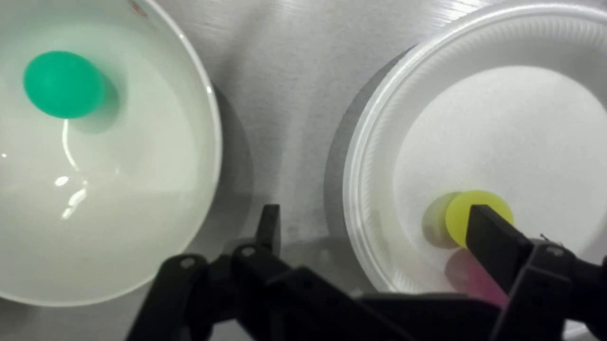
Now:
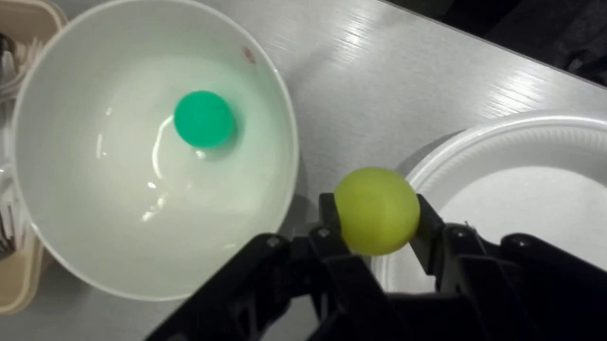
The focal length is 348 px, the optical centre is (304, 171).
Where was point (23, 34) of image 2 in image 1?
out of view
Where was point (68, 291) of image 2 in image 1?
[15, 309]
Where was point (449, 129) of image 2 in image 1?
[388, 55]
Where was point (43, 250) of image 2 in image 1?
out of view
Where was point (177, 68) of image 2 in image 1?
[61, 37]
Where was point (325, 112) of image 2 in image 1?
[251, 60]
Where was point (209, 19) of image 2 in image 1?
out of view
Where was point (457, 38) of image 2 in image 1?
out of view
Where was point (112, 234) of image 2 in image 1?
[37, 242]
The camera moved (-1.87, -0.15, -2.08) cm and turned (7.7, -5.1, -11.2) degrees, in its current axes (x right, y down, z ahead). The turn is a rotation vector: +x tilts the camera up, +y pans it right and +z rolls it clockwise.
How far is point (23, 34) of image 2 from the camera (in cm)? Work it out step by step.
In image 1: out of view, so can't triangulate
Estimated depth ≈ 27.7 cm
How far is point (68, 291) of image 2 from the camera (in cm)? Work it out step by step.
In image 1: (15, 309)
Lens distortion: small
Corrected for the turn = (15, 309) rotated by (-7.7, 5.1, 11.2) degrees = (26, 297)
Disparity in x = 26 - 68 = -42 px
Pixels from centre = 26 - 304 = -278 px
Depth = (focal length · move right - pixels from centre · move ahead) / disparity = (348 · (-1.87) - (-278) · (-2.08)) / (-42) = (-650.76 - 578.24) / (-42) = -1229 / (-42) = 29.3 cm
